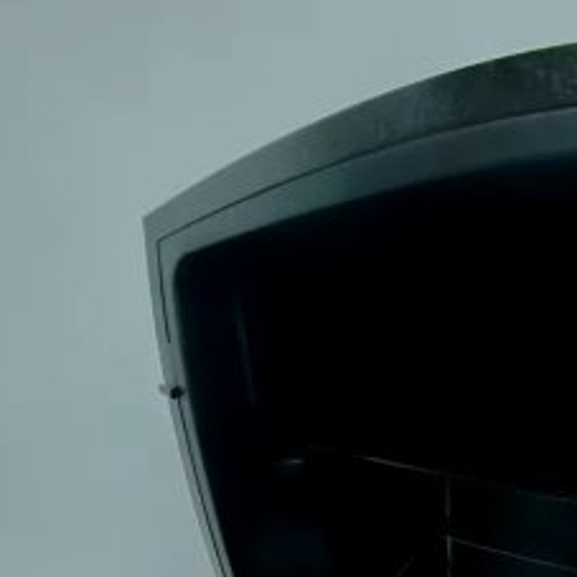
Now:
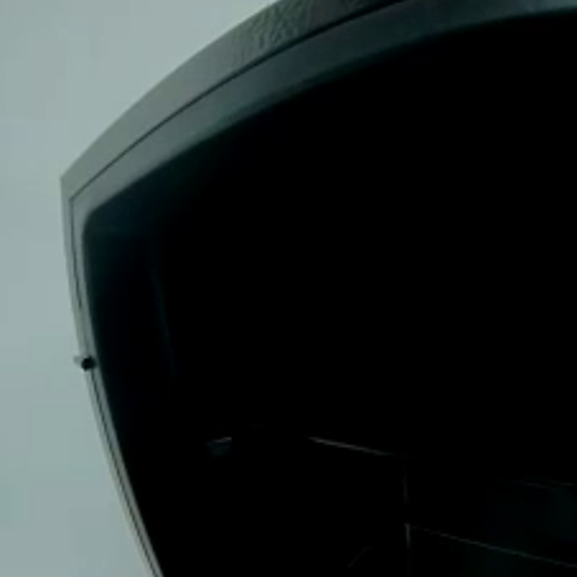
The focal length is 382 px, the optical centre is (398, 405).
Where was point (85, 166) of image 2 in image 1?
[173, 213]
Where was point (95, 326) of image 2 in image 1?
[184, 360]
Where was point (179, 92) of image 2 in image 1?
[282, 164]
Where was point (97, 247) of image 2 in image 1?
[187, 291]
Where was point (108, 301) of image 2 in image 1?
[196, 337]
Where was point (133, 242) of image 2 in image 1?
[219, 286]
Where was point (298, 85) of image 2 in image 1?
[404, 177]
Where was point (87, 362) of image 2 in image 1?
[175, 391]
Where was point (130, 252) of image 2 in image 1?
[216, 293]
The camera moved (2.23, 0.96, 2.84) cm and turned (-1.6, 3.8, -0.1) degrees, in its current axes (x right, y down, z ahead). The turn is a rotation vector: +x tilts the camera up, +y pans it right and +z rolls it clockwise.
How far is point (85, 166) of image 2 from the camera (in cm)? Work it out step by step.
In image 1: (173, 213)
Lens distortion: too large to triangulate
Estimated depth: about 14.2 cm
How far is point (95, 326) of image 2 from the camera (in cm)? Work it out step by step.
In image 1: (184, 360)
Lens distortion: too large to triangulate
Estimated depth: about 17.4 cm
